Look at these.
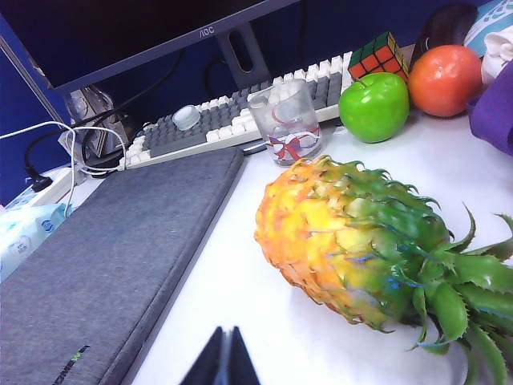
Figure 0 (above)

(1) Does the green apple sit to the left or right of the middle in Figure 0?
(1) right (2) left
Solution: 1
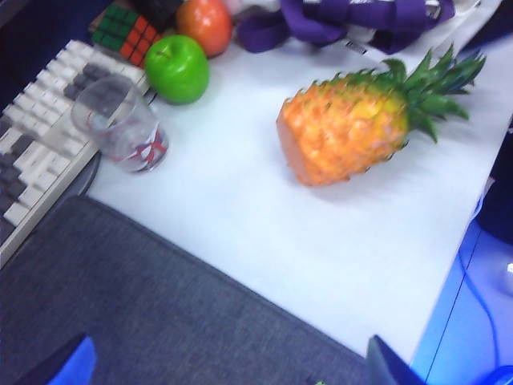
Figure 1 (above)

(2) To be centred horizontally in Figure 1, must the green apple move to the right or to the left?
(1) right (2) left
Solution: 1
